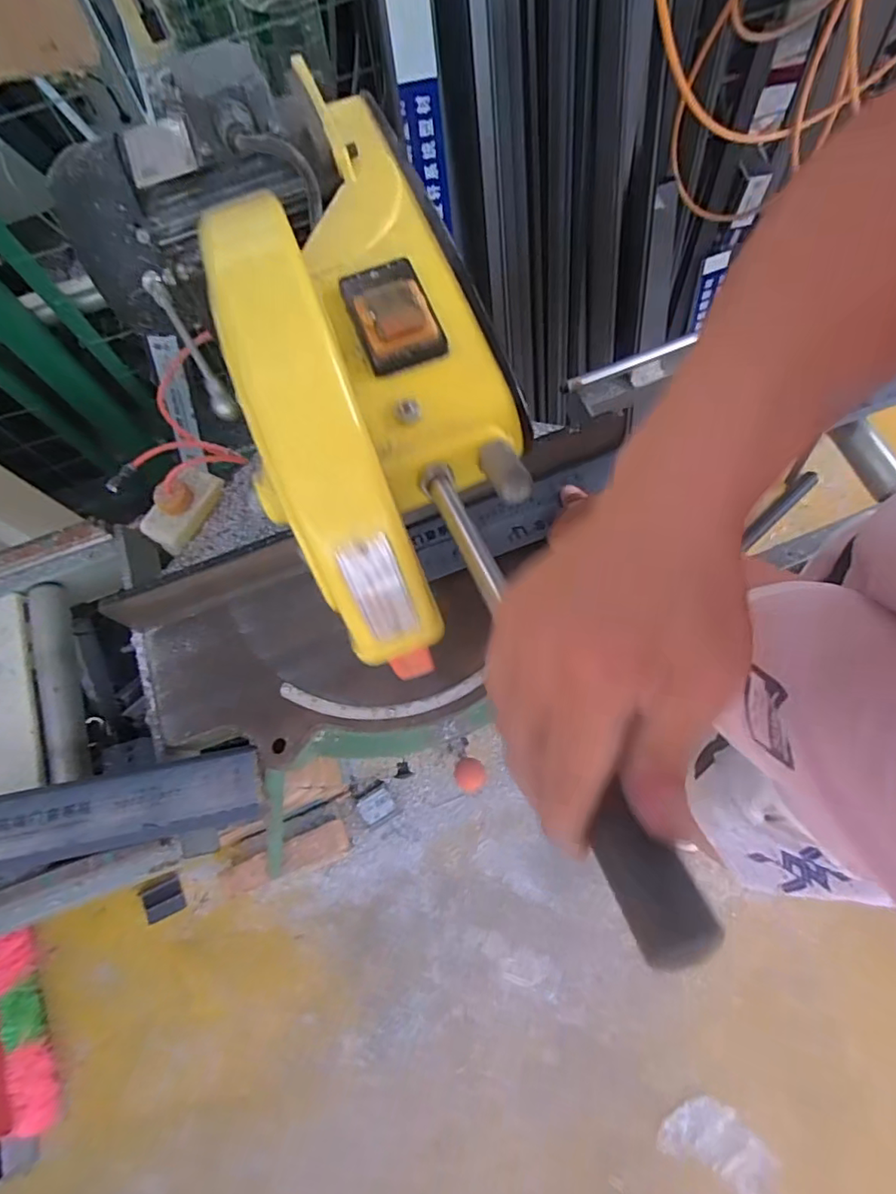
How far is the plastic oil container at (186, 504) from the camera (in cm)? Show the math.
Endpoints: (206, 469), (154, 542)
Physical size ≈ 10.4 cm
Size in the image = √((206 − 154)² + (542 − 469)²) = 90 px
Focal length ≈ 570 px
Distance from the camera = focal length × physical size / size in the image = 570 × 10.4 / 90 = 65.9 cm
